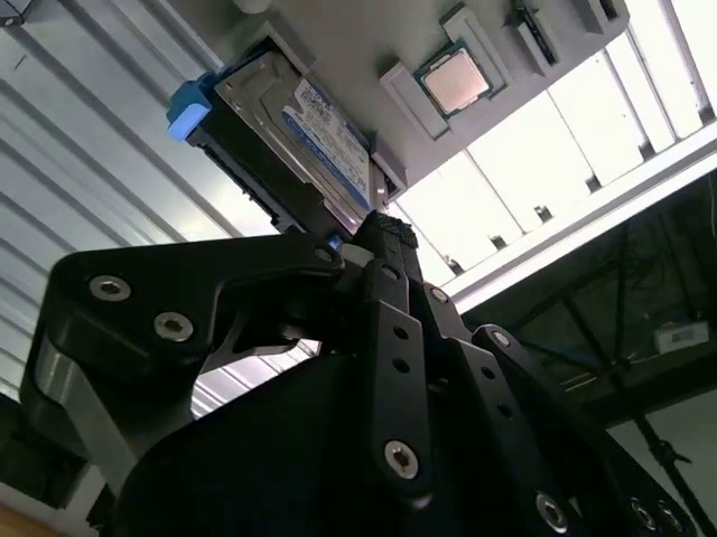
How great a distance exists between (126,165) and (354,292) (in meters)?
0.287

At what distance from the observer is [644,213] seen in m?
1.203

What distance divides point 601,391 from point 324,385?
1.496m

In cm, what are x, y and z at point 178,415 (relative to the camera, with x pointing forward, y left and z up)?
(7.2, 2.9, -2.4)

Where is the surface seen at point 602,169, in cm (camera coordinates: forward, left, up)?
(32.0, -17.8, 7.0)

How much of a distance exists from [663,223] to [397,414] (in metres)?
1.420

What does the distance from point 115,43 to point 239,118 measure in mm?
196

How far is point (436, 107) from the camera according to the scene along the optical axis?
0.287 metres

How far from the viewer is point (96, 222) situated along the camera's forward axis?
0.355m

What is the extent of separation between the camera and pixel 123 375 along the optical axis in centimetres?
6.9

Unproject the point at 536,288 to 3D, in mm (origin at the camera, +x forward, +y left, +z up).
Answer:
(1332, -539, -65)

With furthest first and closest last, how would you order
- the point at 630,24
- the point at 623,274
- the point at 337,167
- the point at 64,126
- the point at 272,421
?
1. the point at 623,274
2. the point at 64,126
3. the point at 630,24
4. the point at 337,167
5. the point at 272,421

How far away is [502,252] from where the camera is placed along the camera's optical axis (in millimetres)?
360

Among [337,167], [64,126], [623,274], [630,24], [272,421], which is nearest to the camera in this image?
[272,421]

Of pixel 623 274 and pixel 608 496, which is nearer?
pixel 608 496

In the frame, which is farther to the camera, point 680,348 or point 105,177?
point 680,348

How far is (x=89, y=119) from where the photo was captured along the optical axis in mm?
311

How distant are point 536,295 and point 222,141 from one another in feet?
4.377

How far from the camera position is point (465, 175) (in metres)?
0.326

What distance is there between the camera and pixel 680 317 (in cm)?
137.0

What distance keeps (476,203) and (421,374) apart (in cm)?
27.5

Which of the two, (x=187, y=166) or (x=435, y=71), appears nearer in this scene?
(x=435, y=71)

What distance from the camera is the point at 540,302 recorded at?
135.3 cm
